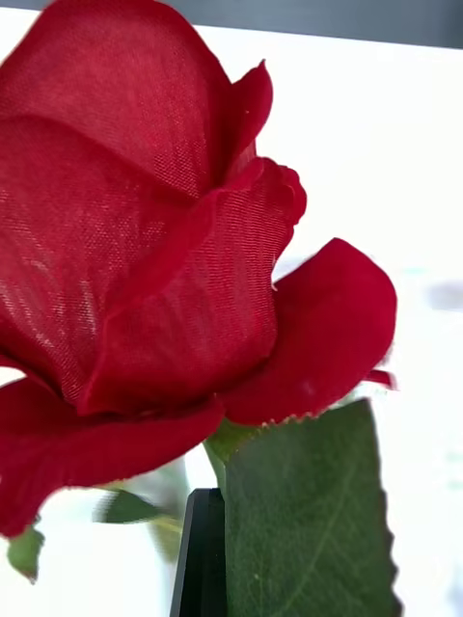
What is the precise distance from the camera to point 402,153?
13.75 inches

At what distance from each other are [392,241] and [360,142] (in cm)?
9.4

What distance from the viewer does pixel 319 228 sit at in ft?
1.079

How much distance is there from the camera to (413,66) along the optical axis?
0.355 meters

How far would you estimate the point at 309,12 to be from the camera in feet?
1.125

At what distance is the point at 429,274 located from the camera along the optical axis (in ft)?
1.139

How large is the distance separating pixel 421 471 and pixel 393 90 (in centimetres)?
35.0

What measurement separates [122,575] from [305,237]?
304mm

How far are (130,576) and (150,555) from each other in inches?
0.82

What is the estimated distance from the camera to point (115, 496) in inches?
11.21

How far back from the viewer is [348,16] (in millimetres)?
351

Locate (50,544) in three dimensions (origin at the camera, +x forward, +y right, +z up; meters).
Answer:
(0.275, -0.129, -0.172)

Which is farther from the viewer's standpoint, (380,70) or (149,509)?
(380,70)

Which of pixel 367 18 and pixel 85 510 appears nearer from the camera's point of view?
pixel 85 510

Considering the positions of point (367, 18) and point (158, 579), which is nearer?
point (158, 579)

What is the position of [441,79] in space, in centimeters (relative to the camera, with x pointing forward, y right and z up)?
(36.1, 20.7, 22.2)

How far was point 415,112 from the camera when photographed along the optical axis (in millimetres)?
354

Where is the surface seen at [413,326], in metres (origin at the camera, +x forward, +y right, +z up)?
(0.339, 0.168, -0.015)

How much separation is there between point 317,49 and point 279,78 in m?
0.048

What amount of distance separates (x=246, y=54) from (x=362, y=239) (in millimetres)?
188

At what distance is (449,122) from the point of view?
361 millimetres
